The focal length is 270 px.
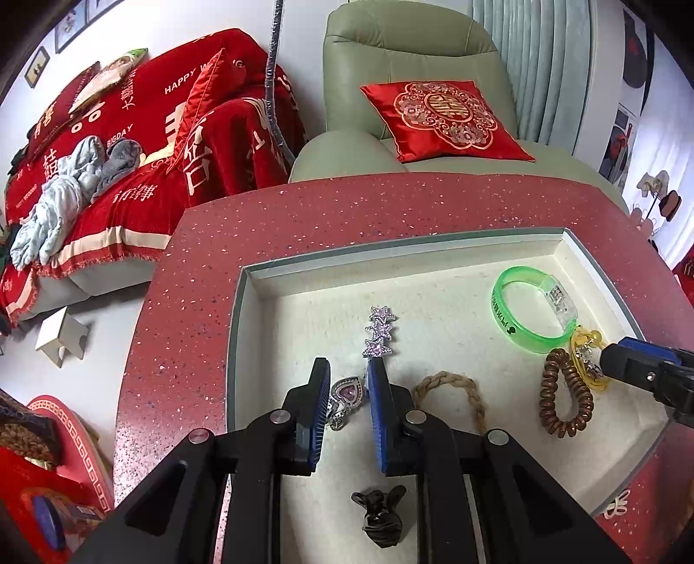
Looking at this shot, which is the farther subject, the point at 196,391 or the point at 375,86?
the point at 375,86

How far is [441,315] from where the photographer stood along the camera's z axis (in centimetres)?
17.8

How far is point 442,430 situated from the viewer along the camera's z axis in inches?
2.74

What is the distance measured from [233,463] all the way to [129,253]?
34.78 inches

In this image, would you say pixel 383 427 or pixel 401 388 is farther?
pixel 401 388

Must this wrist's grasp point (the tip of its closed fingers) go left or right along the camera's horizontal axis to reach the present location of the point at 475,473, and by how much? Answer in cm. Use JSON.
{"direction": "right", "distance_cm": 3.8}

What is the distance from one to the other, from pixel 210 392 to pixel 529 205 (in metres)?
0.395

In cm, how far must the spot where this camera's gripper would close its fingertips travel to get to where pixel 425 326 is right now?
6.8

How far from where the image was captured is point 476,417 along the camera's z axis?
13.1 centimetres

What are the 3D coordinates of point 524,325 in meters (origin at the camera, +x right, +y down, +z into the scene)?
(0.129, 0.021, 0.168)

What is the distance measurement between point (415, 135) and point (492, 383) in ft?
2.096

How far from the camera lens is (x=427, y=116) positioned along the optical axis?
57.2 cm

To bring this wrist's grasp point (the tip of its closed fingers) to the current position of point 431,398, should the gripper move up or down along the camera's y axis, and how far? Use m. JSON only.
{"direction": "down", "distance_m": 0.023}

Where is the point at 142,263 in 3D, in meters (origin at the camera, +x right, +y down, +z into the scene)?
(-0.691, -0.113, 0.693)

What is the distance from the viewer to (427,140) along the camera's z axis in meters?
0.564

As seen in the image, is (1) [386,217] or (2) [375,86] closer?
(1) [386,217]

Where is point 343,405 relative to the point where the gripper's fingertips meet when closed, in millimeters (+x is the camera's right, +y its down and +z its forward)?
(-3, 26, 11)

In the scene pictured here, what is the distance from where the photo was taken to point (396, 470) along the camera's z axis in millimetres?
63

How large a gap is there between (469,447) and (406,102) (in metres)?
0.811

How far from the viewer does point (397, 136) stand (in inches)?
24.44

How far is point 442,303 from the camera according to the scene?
0.605 ft

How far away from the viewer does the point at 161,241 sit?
2.064 feet

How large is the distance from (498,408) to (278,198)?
0.299m

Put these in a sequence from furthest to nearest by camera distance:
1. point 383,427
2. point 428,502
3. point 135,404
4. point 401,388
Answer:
point 135,404 > point 401,388 > point 383,427 > point 428,502

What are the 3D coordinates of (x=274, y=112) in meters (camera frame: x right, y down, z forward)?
(-0.174, -0.425, 0.493)

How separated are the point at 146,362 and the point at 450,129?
0.756 metres

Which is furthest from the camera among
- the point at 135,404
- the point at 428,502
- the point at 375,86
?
the point at 375,86
